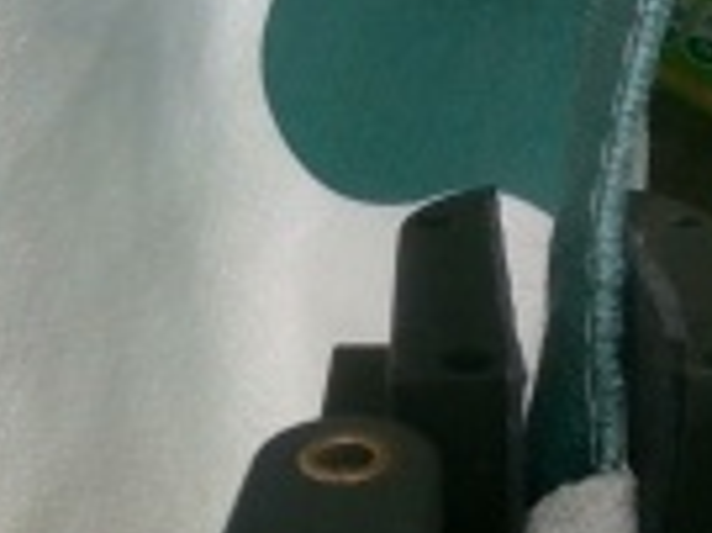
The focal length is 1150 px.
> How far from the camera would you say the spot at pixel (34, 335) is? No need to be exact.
around 15 cm
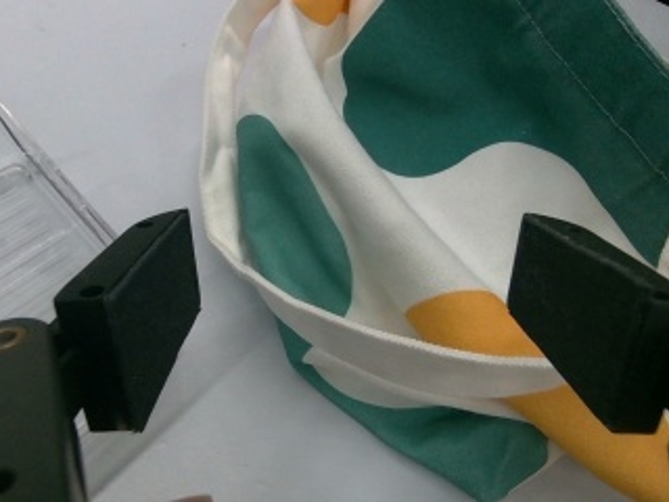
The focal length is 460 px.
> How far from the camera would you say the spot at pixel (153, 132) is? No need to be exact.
around 28 cm
